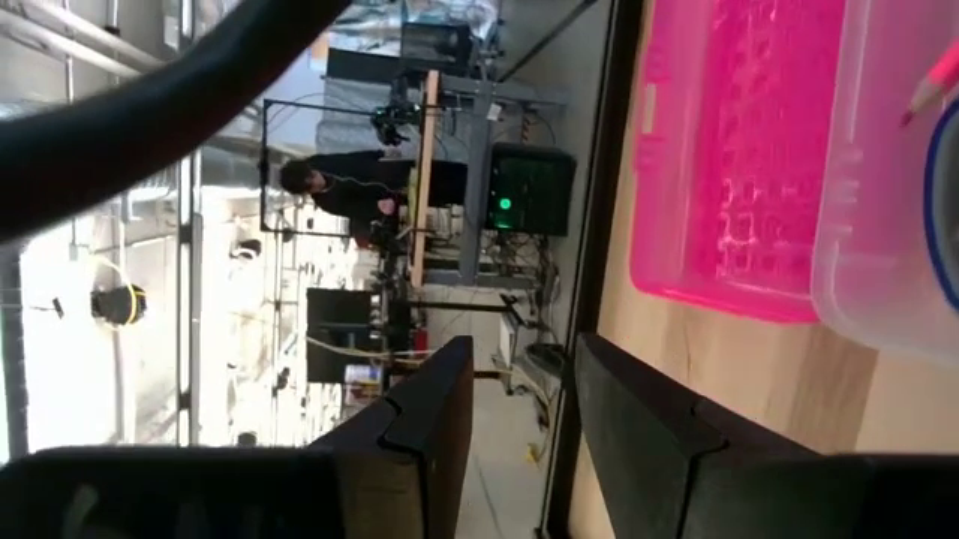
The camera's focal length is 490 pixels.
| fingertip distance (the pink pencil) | 5.5 inches |
